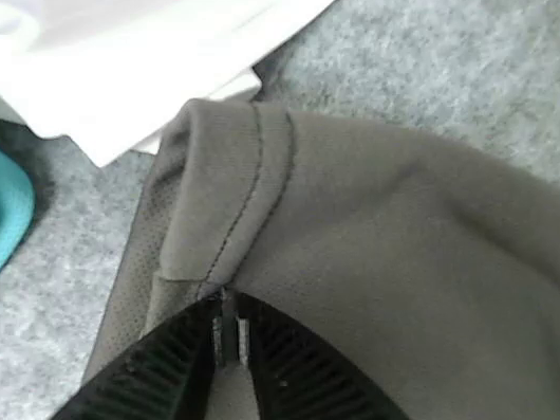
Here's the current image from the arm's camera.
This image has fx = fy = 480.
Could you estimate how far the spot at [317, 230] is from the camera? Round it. 4 inches
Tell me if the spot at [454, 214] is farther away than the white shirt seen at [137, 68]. Yes
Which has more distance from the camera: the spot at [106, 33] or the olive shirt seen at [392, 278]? The olive shirt seen at [392, 278]
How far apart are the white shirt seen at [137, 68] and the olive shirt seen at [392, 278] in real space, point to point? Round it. 3 inches
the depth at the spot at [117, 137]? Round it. 4 inches
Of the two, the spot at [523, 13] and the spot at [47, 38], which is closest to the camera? The spot at [47, 38]
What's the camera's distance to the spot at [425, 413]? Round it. 5 inches
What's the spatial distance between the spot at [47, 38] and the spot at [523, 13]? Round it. 4 inches
